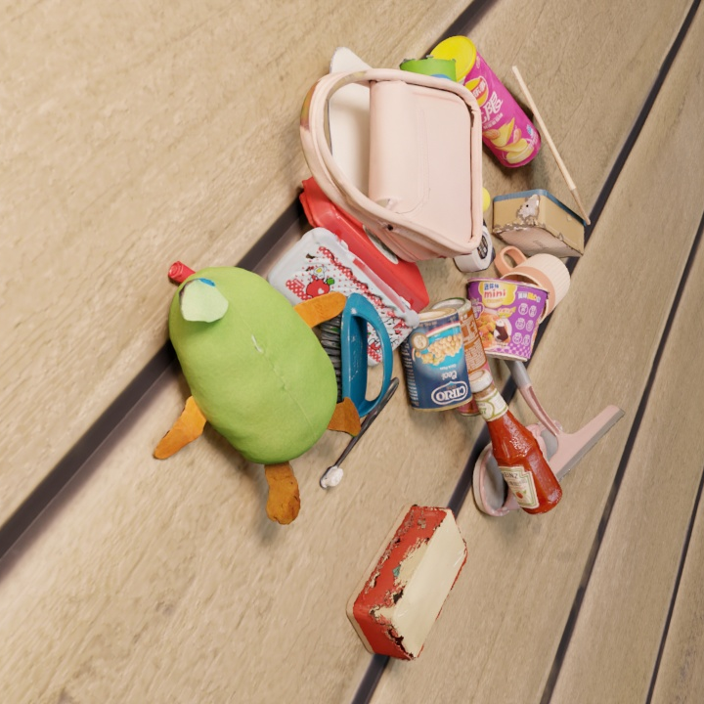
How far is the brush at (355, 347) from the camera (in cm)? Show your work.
Opposite edges: (346, 297), (381, 399)
Real span across the view ≈ 11.0 cm
Span in the image = √((381 − 346)² + (399 − 297)²) = 108 px
Focal length ≈ 900 px
Depth = focal length × real span ÷ span in the image = 900 × 11.0 ÷ 108 = 91.7 cm
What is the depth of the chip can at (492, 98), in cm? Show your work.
Opposite edges: (441, 41), (530, 162)
Real span across the view ≈ 20.1 cm
Span in the image = √((530 − 441)² + (162 − 41)²) = 150 px
Depth = focal length × real span ÷ span in the image = 900 × 20.1 ÷ 150 = 120.6 cm
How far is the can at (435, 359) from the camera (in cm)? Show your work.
Opposite edges: (436, 304), (452, 409)
Real span across the view ≈ 12.6 cm
Span in the image = √((452 − 436)² + (409 − 304)²) = 106 px
Depth = focal length × real span ÷ span in the image = 900 × 12.6 ÷ 106 = 107.0 cm
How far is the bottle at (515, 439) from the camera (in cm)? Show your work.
Opposite edges: (486, 369), (490, 515)
Real span across the view ≈ 18.6 cm
Span in the image = √((490 − 486)² + (515 − 369)²) = 146 px
Depth = focal length × real span ÷ span in the image = 900 × 18.6 ÷ 146 = 114.7 cm
